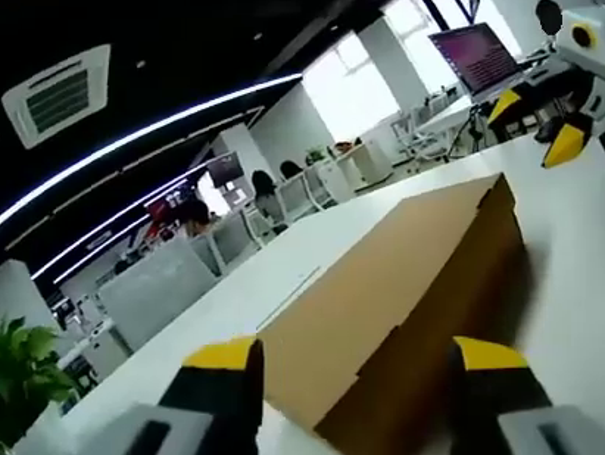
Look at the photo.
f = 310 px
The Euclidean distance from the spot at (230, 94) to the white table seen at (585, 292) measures 185.1 in.
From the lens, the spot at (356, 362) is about 6.6 in away.
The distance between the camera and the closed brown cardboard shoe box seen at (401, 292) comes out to 8.2 in.
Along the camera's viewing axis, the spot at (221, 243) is 87.5 in out.
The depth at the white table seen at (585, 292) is 6.9 in.
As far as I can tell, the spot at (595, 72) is 6.6 in from the camera.
